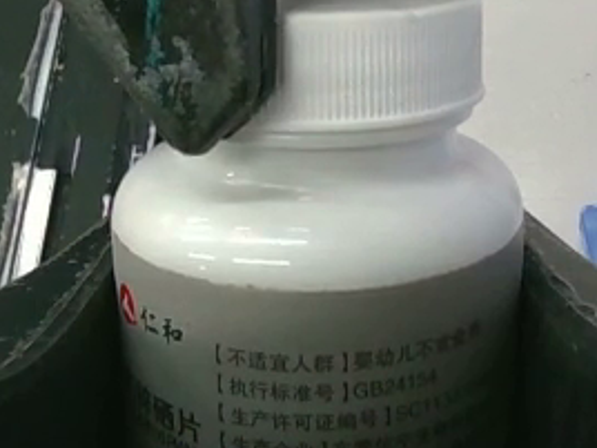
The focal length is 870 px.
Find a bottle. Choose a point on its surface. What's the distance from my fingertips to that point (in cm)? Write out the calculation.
Where the fingertips would meet: pixel (323, 203), depth: about 14.9 cm
Bottle: pixel (321, 270), depth: about 8.5 cm
Ahead = object depth - fingertip depth = 8.5 - 14.9 = -6.4 cm
Right of the fingertips: about 0.1 cm
Down from the fingertips: about -0.1 cm
Distance = sqrt(ahead^2 + right^2 + down^2) = sqrt((-6.4)^2 + 0.1^2 + (-0.1)^2) = 6.4 cm
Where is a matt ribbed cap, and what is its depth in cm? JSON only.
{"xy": [375, 52], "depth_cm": 8.5}
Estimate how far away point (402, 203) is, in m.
0.088
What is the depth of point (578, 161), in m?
0.386
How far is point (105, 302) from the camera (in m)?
0.101
